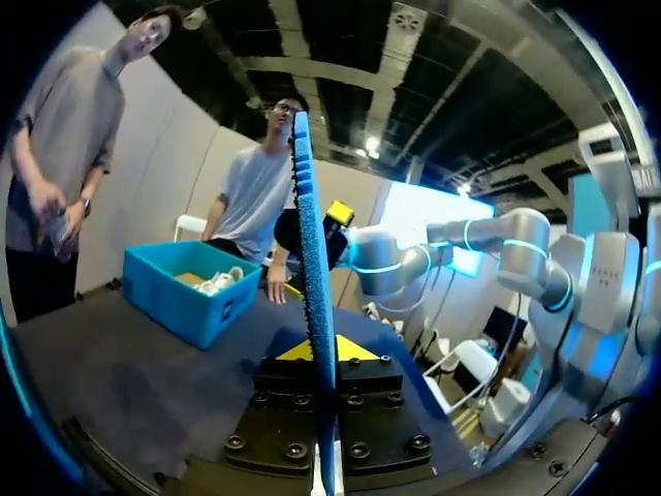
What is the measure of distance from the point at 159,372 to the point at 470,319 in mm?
2822

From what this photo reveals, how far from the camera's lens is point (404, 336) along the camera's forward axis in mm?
2171

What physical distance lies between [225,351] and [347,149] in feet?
19.812

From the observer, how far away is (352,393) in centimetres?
6.9

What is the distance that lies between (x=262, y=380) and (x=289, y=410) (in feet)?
0.052

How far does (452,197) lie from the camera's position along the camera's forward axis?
1.683 m

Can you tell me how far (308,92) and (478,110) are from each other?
3466 millimetres

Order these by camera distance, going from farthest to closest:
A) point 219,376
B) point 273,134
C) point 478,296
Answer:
point 478,296, point 273,134, point 219,376

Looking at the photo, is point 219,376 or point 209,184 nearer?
point 219,376

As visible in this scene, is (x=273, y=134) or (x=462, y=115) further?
(x=462, y=115)

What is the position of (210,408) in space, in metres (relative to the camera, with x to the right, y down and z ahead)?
(-0.198, 0.260, 0.255)

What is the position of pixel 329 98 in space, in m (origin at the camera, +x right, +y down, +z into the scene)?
(0.029, -3.316, 3.850)

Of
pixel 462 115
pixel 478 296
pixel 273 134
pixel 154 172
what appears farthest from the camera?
pixel 462 115

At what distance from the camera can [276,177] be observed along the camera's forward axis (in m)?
0.991

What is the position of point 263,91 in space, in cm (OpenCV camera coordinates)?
(-155.8, -388.4, 403.0)

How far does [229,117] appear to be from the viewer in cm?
453.0

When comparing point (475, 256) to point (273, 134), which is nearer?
point (273, 134)

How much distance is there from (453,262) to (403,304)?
0.780 meters

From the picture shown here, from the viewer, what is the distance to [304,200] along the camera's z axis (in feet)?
0.242

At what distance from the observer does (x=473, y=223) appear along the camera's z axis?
20.44 inches

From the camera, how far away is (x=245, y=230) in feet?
3.236

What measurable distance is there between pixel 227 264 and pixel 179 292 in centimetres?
35.5

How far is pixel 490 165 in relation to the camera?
3.704 m
